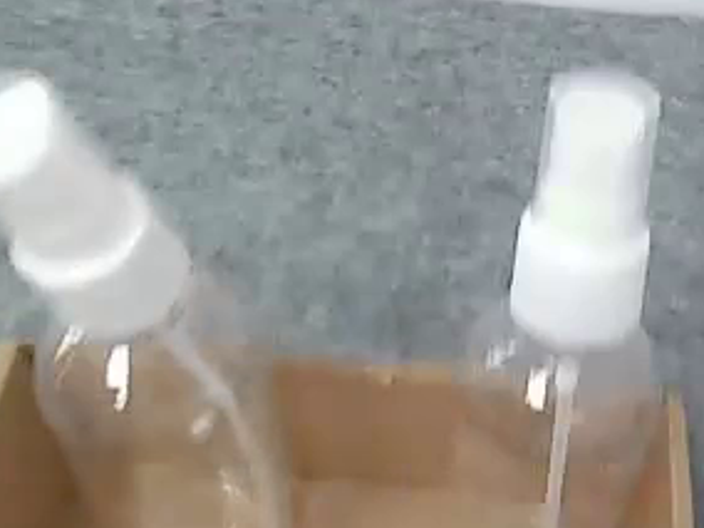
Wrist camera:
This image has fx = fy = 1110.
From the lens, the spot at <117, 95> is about 18.7 in away.
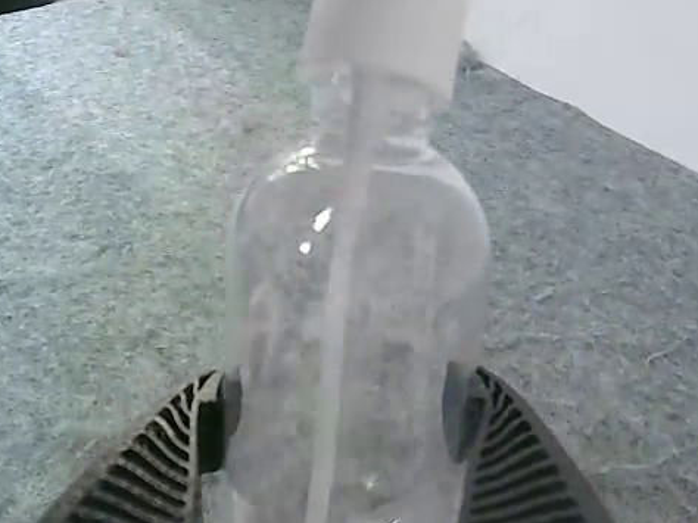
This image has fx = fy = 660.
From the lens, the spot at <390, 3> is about 4.1 in away.
